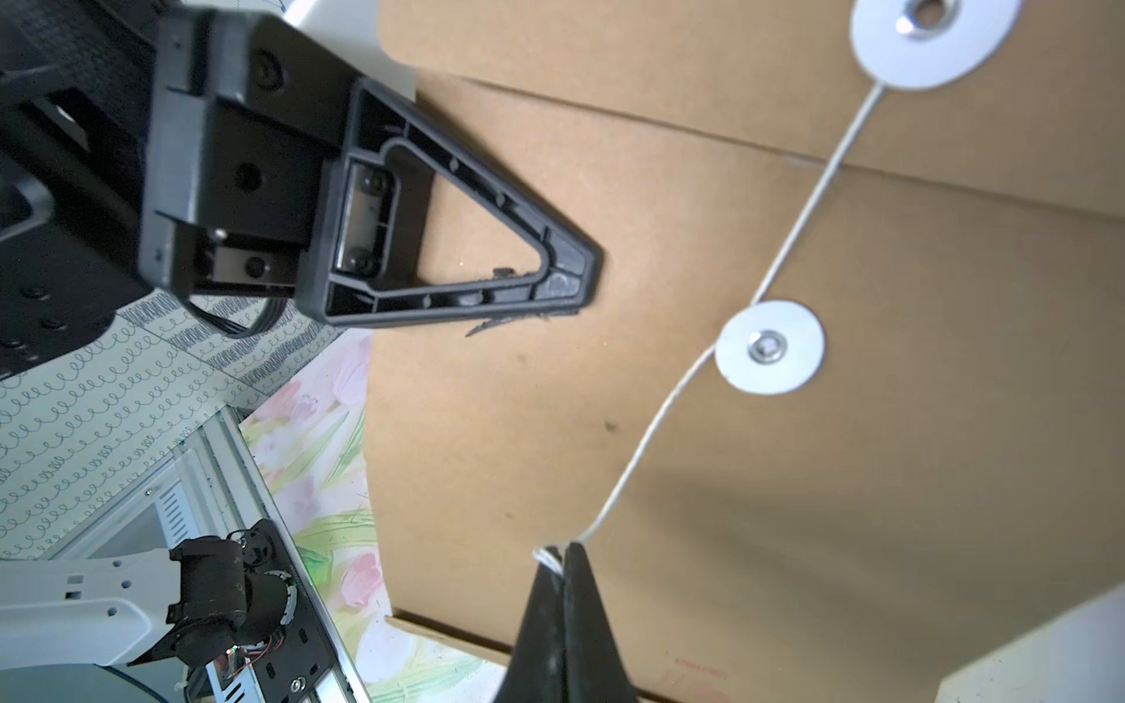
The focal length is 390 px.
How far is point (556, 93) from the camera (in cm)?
8.9
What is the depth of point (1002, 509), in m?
0.100
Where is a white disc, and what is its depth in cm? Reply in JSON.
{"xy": [771, 340], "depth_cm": 9.7}
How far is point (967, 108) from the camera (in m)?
0.070
